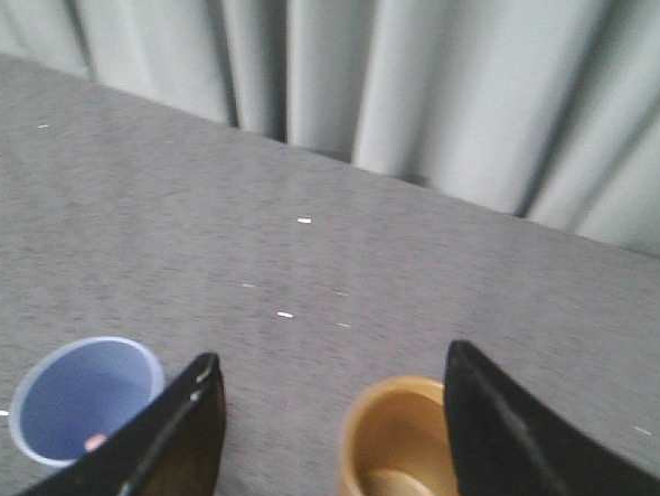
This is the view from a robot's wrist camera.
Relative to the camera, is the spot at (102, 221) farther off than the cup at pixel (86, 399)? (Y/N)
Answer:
Y.
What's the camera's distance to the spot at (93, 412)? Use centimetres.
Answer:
Its depth is about 37.0 cm.
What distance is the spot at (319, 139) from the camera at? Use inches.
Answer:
The spot at (319, 139) sits about 25.2 in away.
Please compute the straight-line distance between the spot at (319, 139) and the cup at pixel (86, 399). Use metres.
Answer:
They're about 0.386 m apart.
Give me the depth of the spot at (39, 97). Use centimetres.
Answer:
It's 67.5 cm away.
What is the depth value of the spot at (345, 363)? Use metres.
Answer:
The spot at (345, 363) sits about 0.451 m away.
